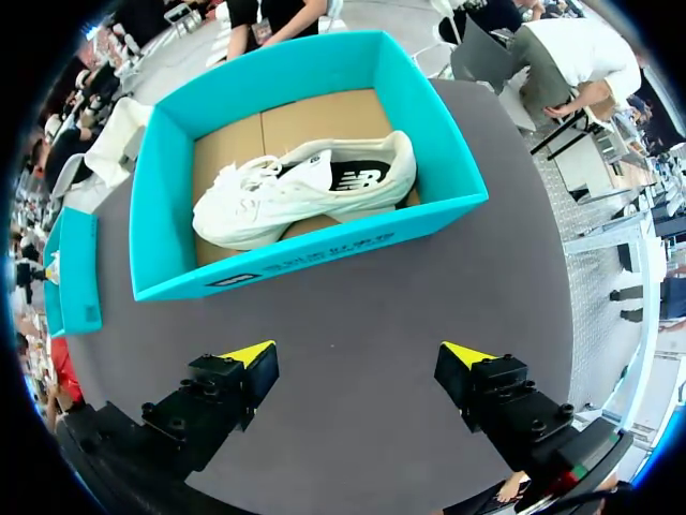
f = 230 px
**Please identify which of pixel (367, 87) and pixel (342, 445) is nearest the camera.**
pixel (342, 445)

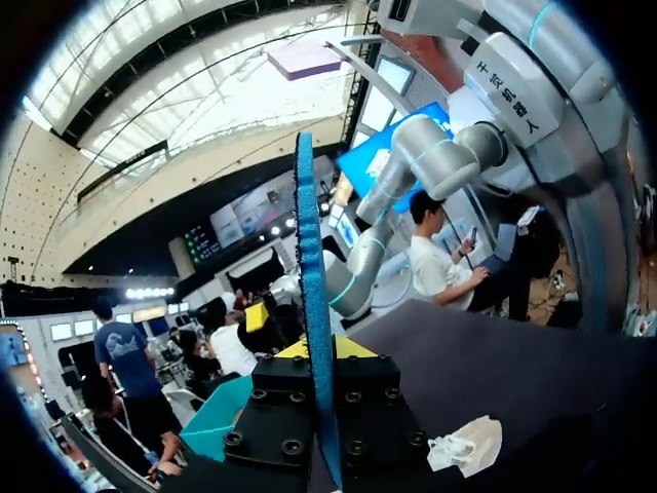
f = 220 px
**Please identify which of pixel (181, 160) and pixel (397, 138) is nearest the camera.**
pixel (397, 138)

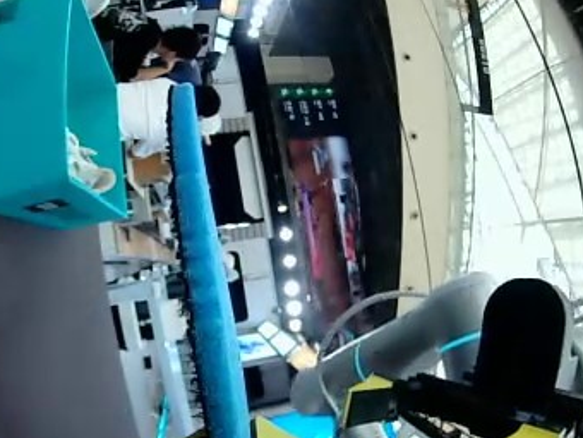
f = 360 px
**Please identify which of pixel (122, 24) and pixel (273, 241) is nearest the camera.**
pixel (122, 24)

